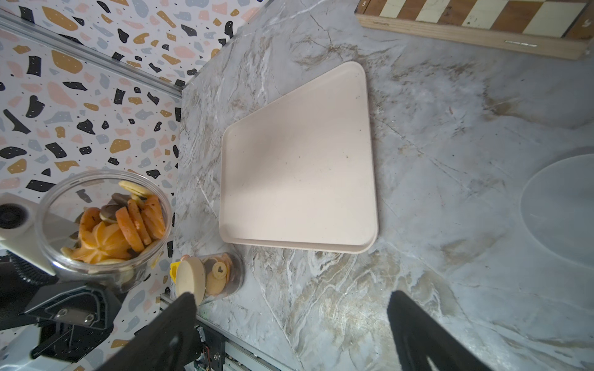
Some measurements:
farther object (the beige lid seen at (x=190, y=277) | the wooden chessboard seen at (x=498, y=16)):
the beige lid
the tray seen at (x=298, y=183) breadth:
10.7 inches
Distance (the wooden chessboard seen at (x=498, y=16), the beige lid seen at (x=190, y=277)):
20.3 inches
